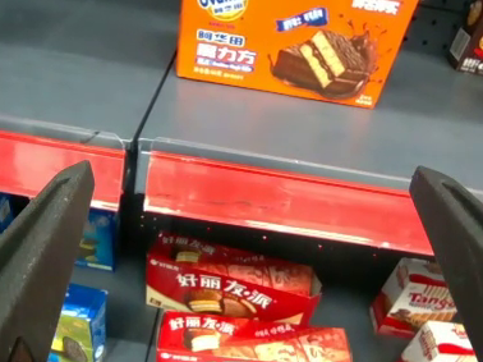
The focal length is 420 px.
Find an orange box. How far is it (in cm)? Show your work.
Pixel: (298, 30)
Edges: (181, 8), (400, 42)
Size in the image = √((400 − 181)² + (42 − 8)²) = 222 px
True size ≈ 17.6 cm
Depth = focal length × true size ÷ size in the image = 420 × 17.6 ÷ 222 = 33.3 cm
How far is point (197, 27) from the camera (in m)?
0.338
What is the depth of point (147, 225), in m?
0.746
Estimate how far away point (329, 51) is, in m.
0.347
